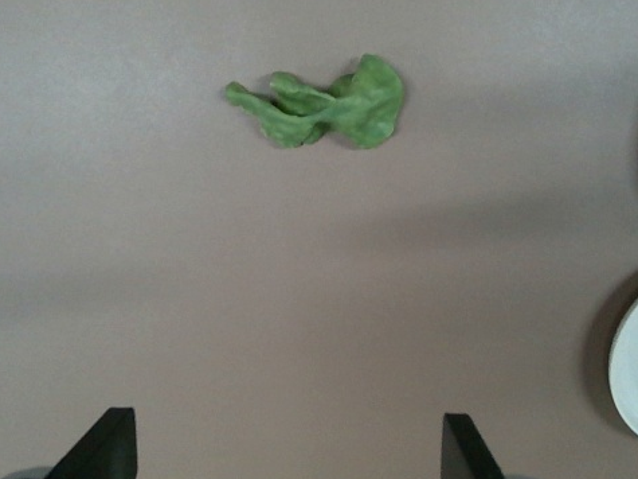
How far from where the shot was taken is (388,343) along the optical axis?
1.538ft

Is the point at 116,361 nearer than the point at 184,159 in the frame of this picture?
No

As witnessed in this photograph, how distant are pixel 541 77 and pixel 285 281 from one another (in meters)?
0.267

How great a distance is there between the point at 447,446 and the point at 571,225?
356mm

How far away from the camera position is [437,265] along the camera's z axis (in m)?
0.450

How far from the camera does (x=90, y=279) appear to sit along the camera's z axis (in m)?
0.446

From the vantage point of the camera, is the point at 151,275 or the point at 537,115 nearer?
the point at 537,115

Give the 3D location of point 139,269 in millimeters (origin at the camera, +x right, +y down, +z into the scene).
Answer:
(-154, 26, 445)

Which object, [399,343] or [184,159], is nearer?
[184,159]

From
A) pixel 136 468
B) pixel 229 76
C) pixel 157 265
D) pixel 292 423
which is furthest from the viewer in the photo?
pixel 292 423

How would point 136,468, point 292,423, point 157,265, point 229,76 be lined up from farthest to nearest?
point 292,423, point 157,265, point 229,76, point 136,468

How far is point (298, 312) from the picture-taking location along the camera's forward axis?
0.459 m

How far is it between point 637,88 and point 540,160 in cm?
9.3

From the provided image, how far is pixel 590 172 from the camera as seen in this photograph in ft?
1.412

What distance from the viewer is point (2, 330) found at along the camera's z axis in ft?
1.499

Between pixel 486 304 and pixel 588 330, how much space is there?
3.94 inches

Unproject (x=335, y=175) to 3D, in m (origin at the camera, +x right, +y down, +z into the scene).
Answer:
(0.013, -0.052, 0.428)

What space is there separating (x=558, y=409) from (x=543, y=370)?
46 millimetres

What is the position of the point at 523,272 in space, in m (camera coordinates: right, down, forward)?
(0.179, 0.029, 0.453)

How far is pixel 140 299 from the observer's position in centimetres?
45.2

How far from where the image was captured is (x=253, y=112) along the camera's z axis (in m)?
0.399

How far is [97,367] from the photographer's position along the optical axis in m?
0.469

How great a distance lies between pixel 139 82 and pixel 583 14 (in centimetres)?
34.8
